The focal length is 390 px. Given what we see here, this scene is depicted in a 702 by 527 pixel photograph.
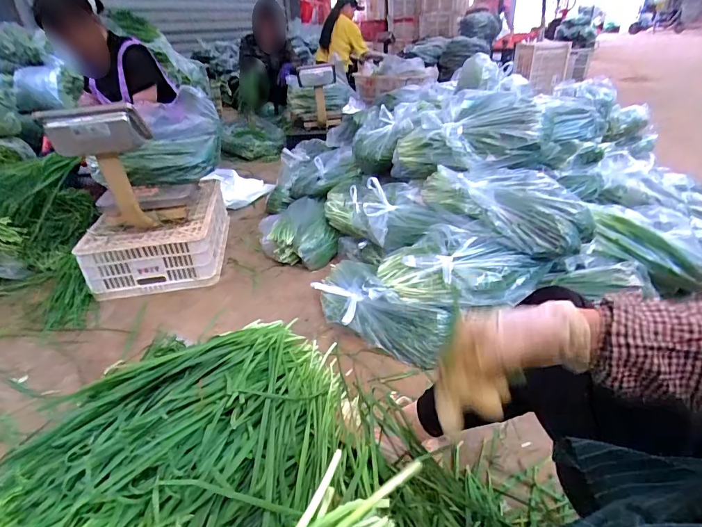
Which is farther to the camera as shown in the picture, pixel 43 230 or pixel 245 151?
pixel 245 151

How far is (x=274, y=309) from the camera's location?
1253 millimetres

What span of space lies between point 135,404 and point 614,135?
232.6 cm

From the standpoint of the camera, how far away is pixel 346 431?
75.9cm

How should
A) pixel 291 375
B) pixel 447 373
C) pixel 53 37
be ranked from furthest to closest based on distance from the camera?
pixel 53 37 > pixel 291 375 > pixel 447 373

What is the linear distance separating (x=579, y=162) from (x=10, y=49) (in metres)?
2.747

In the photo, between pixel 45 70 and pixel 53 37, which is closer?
pixel 53 37

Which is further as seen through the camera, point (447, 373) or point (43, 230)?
point (43, 230)

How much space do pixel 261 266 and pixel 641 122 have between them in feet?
7.185

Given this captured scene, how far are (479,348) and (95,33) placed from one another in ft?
5.766

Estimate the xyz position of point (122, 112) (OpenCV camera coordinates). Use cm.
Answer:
(-58.7, -38.7, 101.1)

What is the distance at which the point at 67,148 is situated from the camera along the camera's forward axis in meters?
1.050

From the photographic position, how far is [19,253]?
1.394 meters

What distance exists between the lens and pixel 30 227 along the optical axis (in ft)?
4.795

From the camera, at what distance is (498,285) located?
0.988 m

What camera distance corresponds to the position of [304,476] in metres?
0.631

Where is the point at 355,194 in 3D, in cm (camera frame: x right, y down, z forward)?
(1.7, -25.5, 145.3)

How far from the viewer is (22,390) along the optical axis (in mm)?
985

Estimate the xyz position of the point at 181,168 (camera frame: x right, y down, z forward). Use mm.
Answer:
(-610, -341, 1412)

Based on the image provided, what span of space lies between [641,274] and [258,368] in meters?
0.960

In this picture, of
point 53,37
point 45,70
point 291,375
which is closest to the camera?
point 291,375

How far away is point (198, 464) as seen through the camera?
0.488 meters

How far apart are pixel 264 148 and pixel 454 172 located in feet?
5.852
